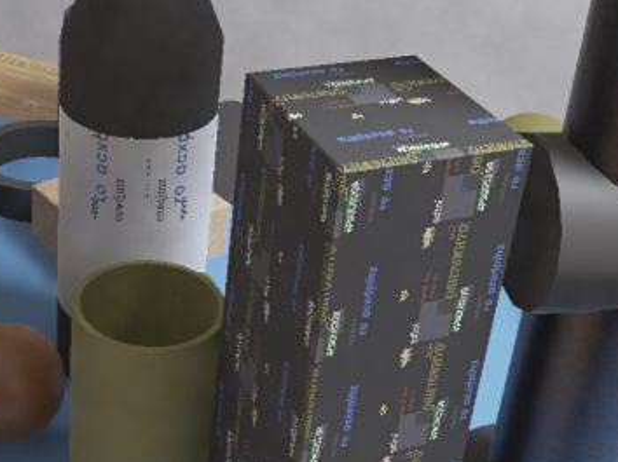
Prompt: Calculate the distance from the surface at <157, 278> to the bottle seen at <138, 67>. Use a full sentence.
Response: The distance of the surface at <157, 278> from the bottle seen at <138, 67> is about 9.5 cm.

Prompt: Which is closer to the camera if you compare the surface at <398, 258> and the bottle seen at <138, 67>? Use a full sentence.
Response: Between the surface at <398, 258> and the bottle seen at <138, 67>, the one more in the foreground is the surface at <398, 258>.

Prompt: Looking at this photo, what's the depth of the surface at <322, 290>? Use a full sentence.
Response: The z-distance from the camera to the surface at <322, 290> is 40.3 cm.

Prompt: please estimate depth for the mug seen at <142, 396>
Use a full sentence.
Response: The distance between the camera and the mug seen at <142, 396> comes out to 48.5 cm.

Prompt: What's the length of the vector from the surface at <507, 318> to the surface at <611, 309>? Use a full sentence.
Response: The segment joining the surface at <507, 318> and the surface at <611, 309> has a length of 24.8 cm.

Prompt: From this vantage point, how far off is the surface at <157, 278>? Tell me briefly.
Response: The surface at <157, 278> sits 53.0 cm from the camera.

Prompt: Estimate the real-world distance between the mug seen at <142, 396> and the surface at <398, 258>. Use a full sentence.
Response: Measured in 3D, the distance from the mug seen at <142, 396> to the surface at <398, 258> is 13.8 cm.

